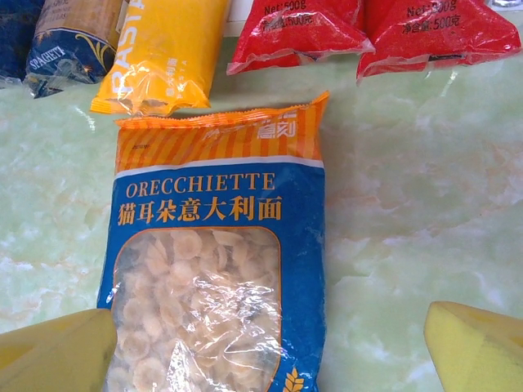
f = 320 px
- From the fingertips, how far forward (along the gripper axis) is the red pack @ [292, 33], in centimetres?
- The red pack @ [292, 33] is 13.7 centimetres ahead.
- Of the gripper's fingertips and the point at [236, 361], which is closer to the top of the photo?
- The gripper's fingertips are nearer the top of the photo than the point at [236, 361].
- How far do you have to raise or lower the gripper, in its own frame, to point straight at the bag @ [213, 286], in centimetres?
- Go 6.9 centimetres down.
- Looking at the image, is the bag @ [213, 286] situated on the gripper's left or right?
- Left!
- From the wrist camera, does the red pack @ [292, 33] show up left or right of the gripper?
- It's right for the red pack @ [292, 33].
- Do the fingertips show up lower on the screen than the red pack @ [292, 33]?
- Yes.
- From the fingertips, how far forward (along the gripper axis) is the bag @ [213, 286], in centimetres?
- Approximately 9.5 centimetres.
